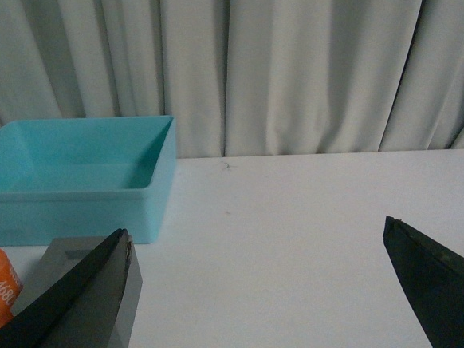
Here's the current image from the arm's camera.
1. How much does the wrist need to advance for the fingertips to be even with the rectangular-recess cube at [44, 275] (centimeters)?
14.0 cm
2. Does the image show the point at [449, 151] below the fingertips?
No
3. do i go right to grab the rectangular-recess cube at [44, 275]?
No
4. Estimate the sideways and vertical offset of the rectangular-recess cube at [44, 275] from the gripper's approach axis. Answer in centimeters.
18.4 cm to the left / 19.0 cm down
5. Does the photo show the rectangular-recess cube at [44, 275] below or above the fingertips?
Below
